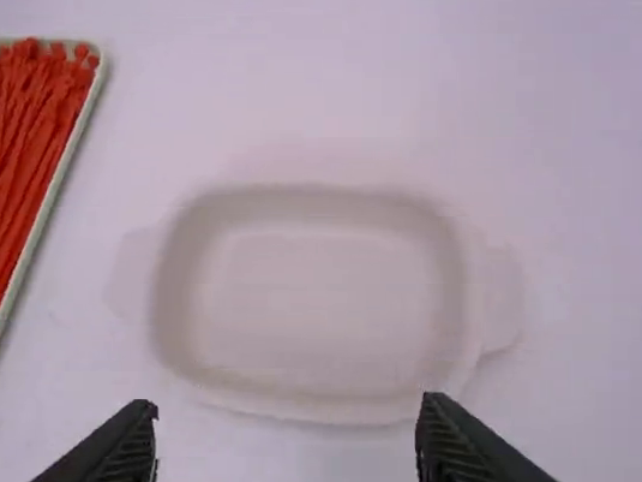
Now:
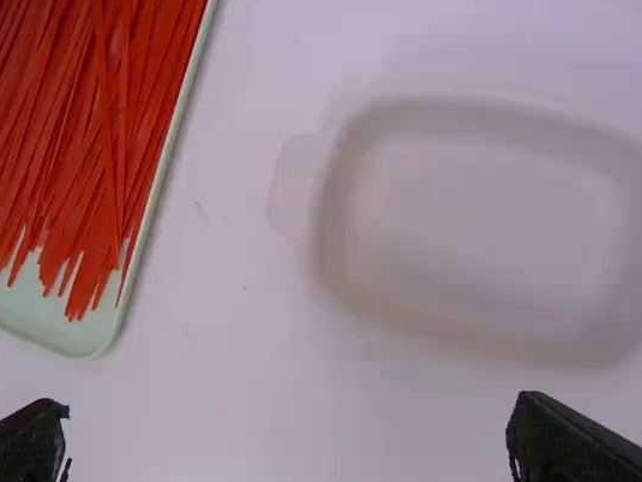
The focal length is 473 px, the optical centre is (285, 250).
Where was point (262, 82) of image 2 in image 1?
[114, 201]
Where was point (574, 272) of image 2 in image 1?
[399, 317]
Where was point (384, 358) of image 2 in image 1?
[240, 436]
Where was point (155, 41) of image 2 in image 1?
[18, 178]
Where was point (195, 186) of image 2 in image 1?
[49, 297]
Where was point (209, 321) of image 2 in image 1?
[57, 431]
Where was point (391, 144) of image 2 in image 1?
[228, 235]
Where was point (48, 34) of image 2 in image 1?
out of view
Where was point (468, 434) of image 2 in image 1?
out of view
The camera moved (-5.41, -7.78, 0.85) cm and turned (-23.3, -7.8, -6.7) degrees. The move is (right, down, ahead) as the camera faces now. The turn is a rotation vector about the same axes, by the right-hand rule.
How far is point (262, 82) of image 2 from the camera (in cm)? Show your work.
Match in image 1: (114, 201)
Lens distortion: small
Corrected for the turn = (114, 201) rotated by (23.3, 7.8, 6.7) degrees = (185, -27)
Disparity in y = -27 - 82 = -109 px
Pixels from centre = -27 - 250 = -277 px
Depth = (focal length · move down - pixels from centre · move ahead) / disparity = (473 · (-7.78) - (-277) · 0.85) / (-109) = (-3679.94 - (-235.45)) / (-109) = -3444.49 / (-109) = 31.6 cm
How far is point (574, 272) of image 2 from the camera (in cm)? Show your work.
Match in image 1: (399, 317)
Lens distortion: small
Corrected for the turn = (399, 317) rotated by (23.3, 7.8, 6.7) degrees = (476, 138)
Disparity in y = 138 - 272 = -134 px
Pixels from centre = 138 - 250 = -112 px
Depth = (focal length · move down - pixels from centre · move ahead) / disparity = (473 · (-7.78) - (-112) · 0.85) / (-134) = (-3679.94 - (-95.2)) / (-134) = -3584.74 / (-134) = 26.8 cm
